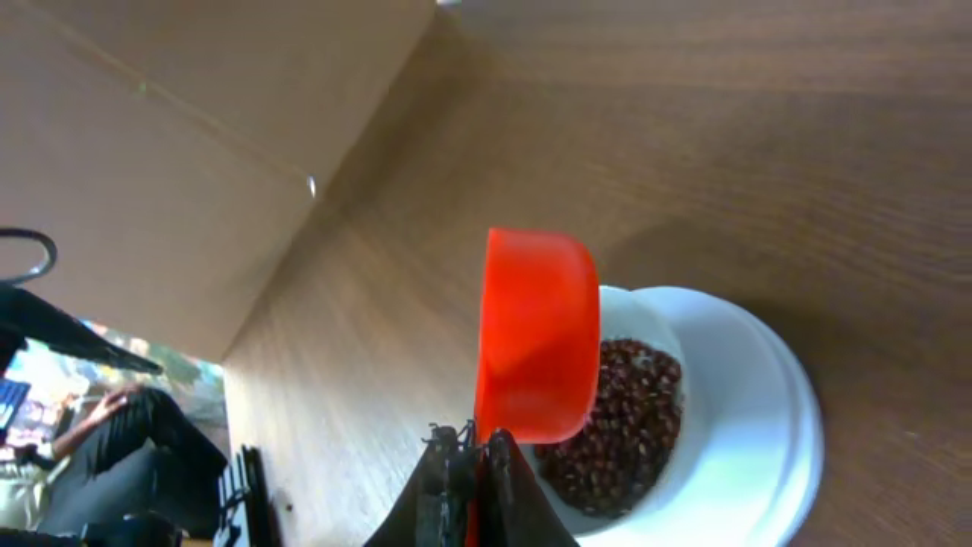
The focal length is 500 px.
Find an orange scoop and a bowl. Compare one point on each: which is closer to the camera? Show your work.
Orange scoop: pixel (541, 312), depth ~ 11.2 cm
Bowl: pixel (629, 319), depth ~ 25.8 cm
Comparison: 11.2 < 25.8
Closer to the camera: orange scoop
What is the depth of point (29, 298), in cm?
26.7
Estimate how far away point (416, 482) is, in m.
0.070
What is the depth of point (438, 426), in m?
0.427
